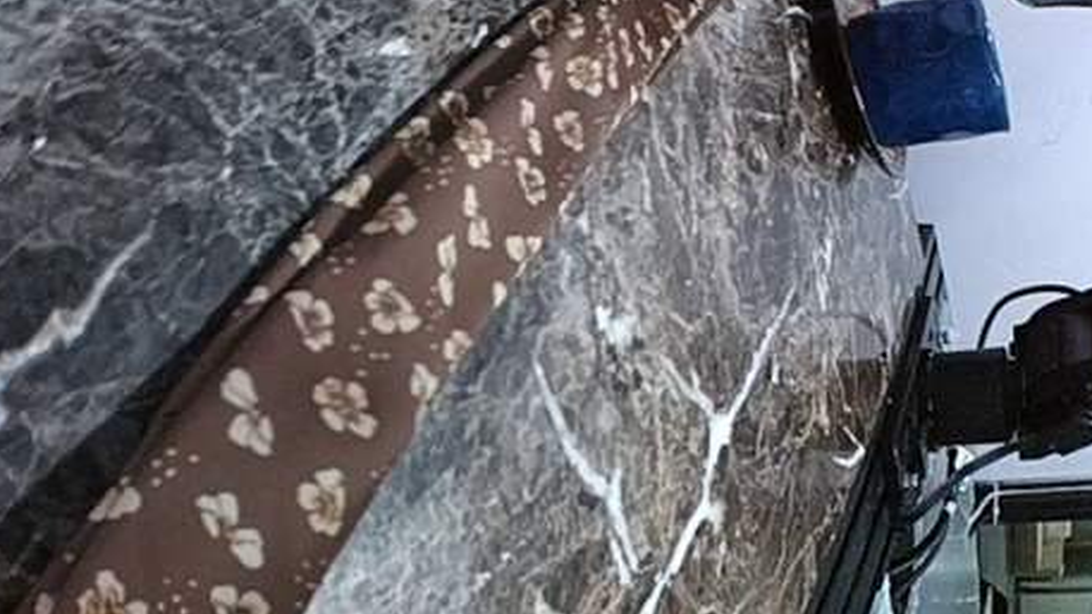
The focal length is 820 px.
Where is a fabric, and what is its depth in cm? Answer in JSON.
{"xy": [189, 572], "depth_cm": 10.7}
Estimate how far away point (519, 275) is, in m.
0.186
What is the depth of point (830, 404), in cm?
35.3
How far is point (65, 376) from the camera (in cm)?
10.5
